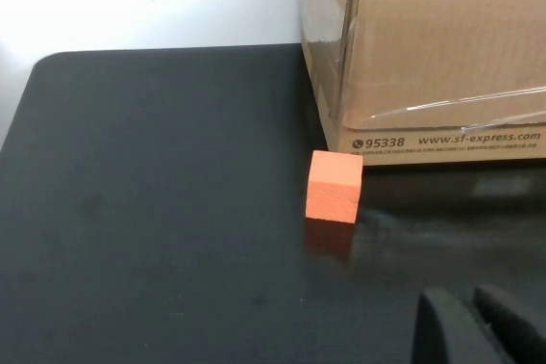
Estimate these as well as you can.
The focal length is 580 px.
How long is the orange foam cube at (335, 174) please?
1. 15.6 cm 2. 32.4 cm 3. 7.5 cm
3.
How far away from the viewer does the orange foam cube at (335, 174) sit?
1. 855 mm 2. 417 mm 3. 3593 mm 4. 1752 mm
2.
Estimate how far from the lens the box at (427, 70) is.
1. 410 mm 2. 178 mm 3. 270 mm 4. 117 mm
1.
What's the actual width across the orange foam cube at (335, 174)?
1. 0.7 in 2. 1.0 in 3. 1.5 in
3.
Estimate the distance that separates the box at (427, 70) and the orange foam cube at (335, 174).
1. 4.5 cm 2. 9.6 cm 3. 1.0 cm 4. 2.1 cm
2.
